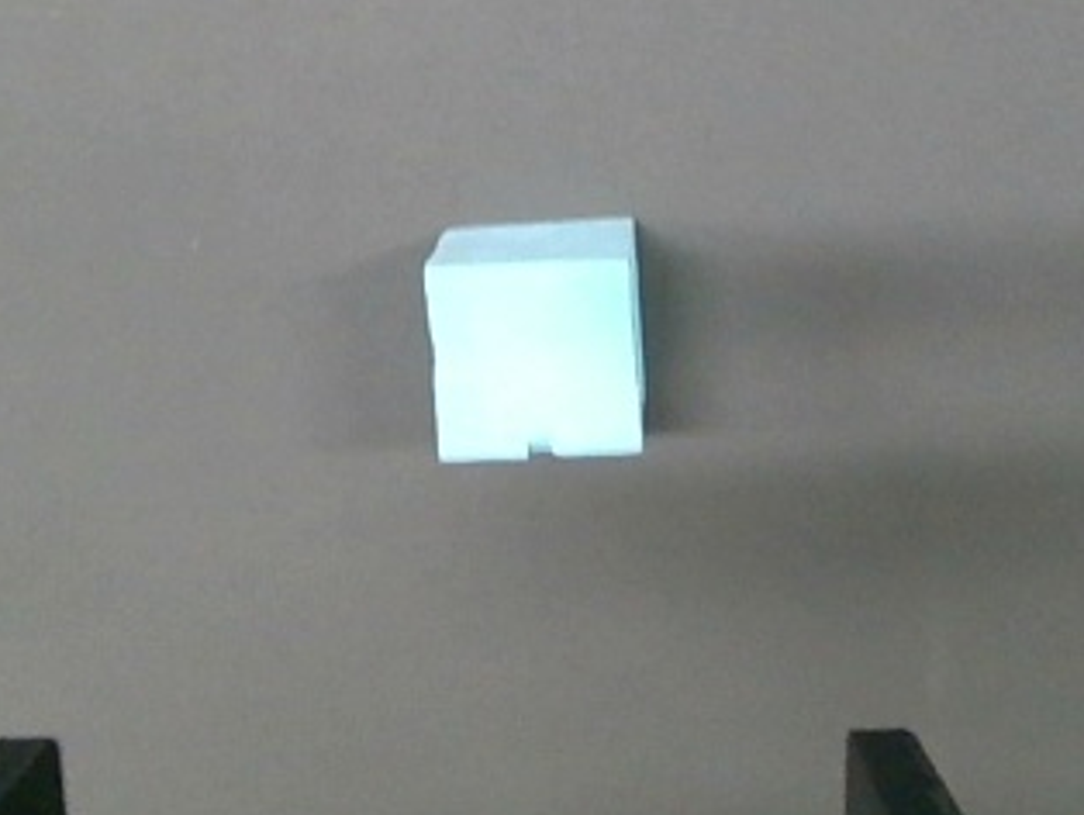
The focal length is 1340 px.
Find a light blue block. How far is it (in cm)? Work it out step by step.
Pixel: (529, 302)
Edge pixels: (436, 347), (639, 335)
Apparent size = √((639 − 436)² + (347 − 335)²) = 203 px
Real size ≈ 5.7 cm
Depth = focal length × real size / apparent size = 1340 × 5.7 / 203 = 37.6 cm
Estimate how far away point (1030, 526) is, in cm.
45.0
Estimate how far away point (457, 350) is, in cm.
37.7
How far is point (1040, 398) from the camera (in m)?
0.44
